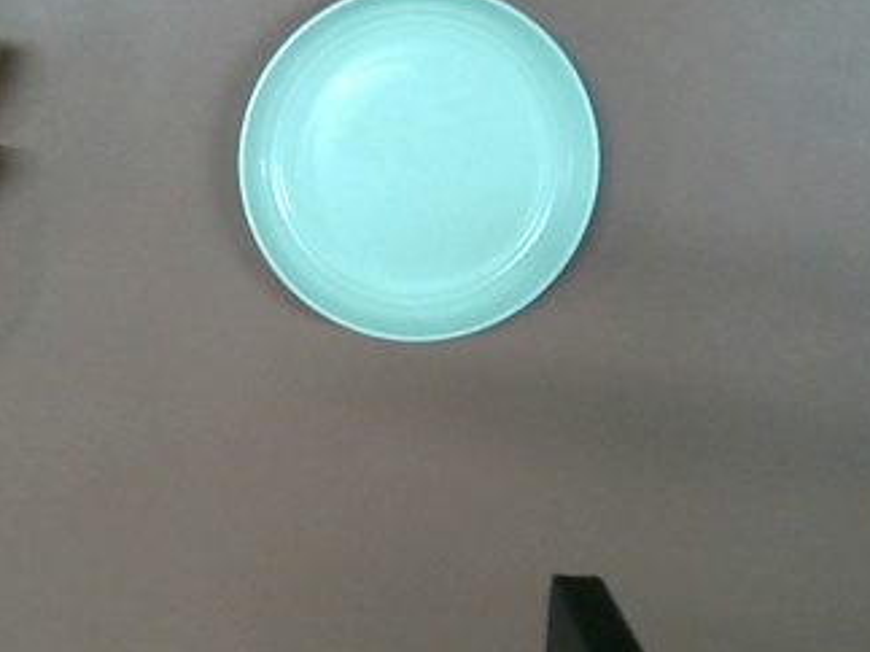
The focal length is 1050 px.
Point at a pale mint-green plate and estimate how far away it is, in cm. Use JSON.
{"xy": [421, 133], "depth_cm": 59.4}
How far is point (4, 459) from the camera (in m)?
0.64
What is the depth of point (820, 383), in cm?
61.3
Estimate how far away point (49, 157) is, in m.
0.61
